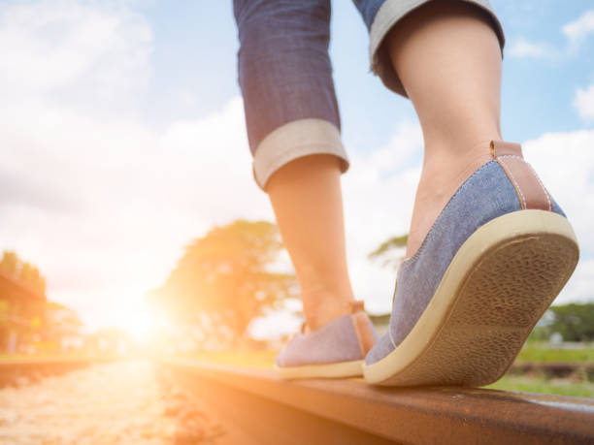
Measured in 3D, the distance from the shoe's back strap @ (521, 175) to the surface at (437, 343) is 13.7 cm.
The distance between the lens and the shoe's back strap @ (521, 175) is 37.2 cm.
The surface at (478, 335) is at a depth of 39.9 cm.
